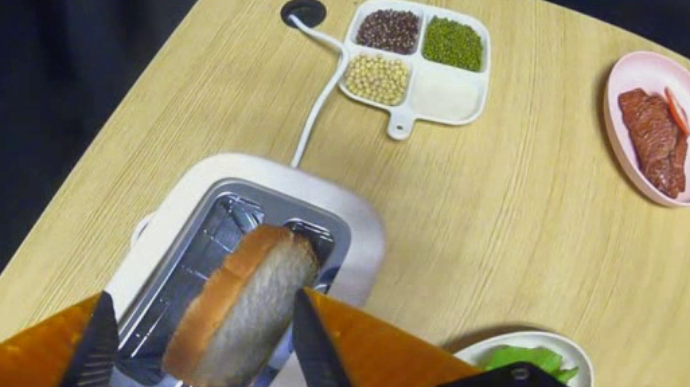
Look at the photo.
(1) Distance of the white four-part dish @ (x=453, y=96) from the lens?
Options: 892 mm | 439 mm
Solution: 439 mm
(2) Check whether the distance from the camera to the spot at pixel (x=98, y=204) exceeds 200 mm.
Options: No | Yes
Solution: Yes
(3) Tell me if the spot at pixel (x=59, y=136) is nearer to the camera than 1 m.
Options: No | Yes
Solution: Yes
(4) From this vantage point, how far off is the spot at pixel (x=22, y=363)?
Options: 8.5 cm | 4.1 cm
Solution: 8.5 cm
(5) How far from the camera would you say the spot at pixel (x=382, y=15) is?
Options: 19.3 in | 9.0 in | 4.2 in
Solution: 19.3 in
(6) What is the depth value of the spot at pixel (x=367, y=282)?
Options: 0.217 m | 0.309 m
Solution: 0.217 m
